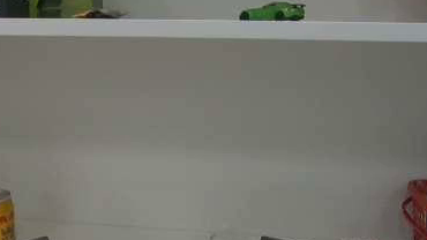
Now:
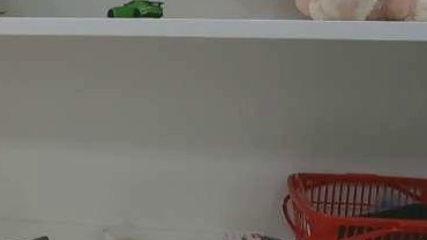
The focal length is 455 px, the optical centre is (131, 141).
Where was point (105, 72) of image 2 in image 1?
[217, 75]
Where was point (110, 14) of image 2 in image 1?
[243, 16]
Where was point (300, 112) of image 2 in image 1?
[420, 117]
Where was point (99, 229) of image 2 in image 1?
[203, 235]
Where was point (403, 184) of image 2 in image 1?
out of view
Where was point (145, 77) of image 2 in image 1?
[259, 81]
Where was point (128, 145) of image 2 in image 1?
[237, 150]
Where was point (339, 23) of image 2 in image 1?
out of view
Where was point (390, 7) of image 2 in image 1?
out of view
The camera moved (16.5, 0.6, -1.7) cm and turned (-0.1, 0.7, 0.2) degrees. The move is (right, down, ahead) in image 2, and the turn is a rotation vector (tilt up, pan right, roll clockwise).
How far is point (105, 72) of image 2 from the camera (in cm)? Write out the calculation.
In image 1: (217, 75)
Lens distortion: small
Corrected for the turn = (217, 75) rotated by (0.1, -0.7, -0.2) degrees = (211, 74)
Disparity in x = 211 − 105 = 106 px
Pixels from centre = 211 − 131 = 80 px
Depth = (focal length × move right − pixels from centre × move ahead) / disparity = (455 × 16.5 − 80 × (-1.7)) / 106 = (7507.5 − (-136)) / 106 = 7643.5 / 106 = 72.1 cm
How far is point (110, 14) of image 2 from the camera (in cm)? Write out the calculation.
In image 1: (243, 16)
Lens distortion: small
Corrected for the turn = (243, 16) rotated by (0.1, -0.7, -0.2) degrees = (237, 15)
Disparity in x = 237 − 110 = 127 px
Pixels from centre = 237 − 131 = 106 px
Depth = (focal length × move right − pixels from centre × move ahead) / disparity = (455 × 16.5 − 106 × (-1.7)) / 127 = (7507.5 − (-180.2)) / 127 = 7687.7 / 127 = 60.5 cm
